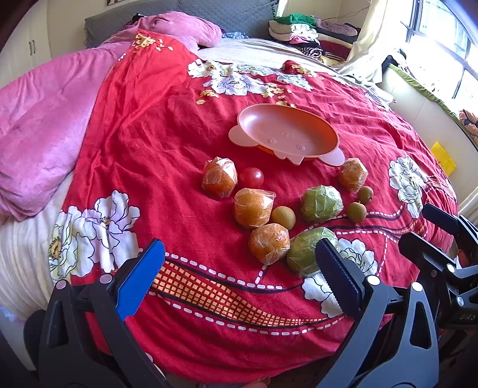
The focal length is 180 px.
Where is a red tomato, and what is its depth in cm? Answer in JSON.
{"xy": [251, 178], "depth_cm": 20.1}
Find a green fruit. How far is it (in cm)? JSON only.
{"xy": [301, 255], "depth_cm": 14.9}
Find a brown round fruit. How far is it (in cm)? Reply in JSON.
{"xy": [355, 210], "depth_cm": 18.6}
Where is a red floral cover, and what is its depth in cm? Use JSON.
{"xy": [218, 317], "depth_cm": 12.9}
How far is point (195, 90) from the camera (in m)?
0.351
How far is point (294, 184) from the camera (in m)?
0.218
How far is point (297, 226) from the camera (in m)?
0.187
